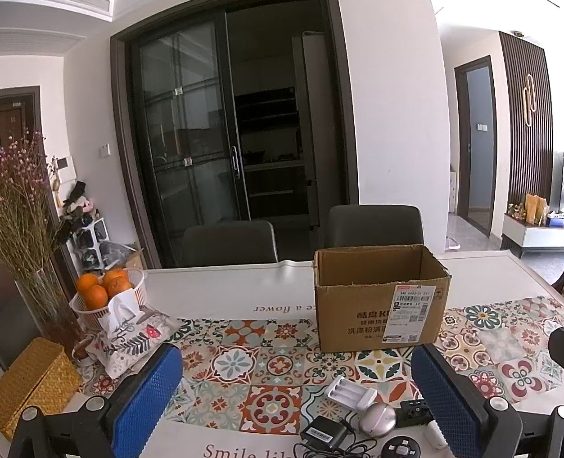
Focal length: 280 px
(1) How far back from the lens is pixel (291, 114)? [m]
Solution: 3.469 meters
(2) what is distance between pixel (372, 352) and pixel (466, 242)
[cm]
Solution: 282.5 centimeters
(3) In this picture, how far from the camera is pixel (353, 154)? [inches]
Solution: 61.2 inches
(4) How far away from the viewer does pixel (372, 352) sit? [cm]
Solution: 46.7 centimeters
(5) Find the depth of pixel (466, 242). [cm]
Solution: 258.6 centimeters
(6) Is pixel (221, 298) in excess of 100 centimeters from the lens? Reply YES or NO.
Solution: NO
